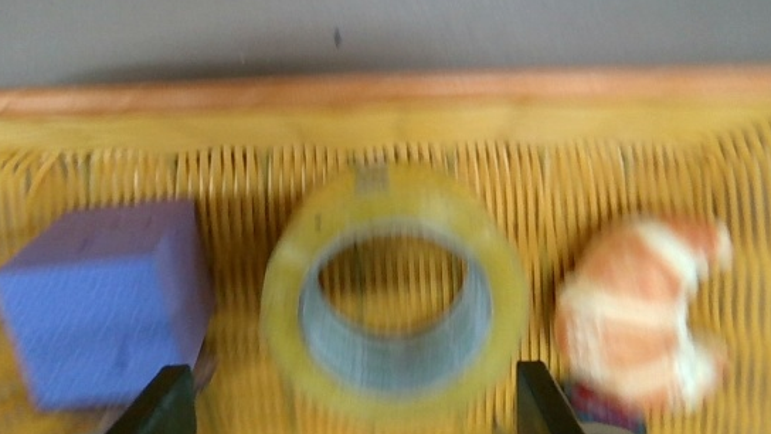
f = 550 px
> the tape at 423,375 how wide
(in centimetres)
Approx. 10.9 centimetres.
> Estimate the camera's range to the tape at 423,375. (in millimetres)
Approx. 249 millimetres.
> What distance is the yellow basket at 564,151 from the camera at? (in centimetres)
Approx. 26.0 centimetres.
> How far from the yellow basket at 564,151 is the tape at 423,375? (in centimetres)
Approx. 12.3 centimetres.
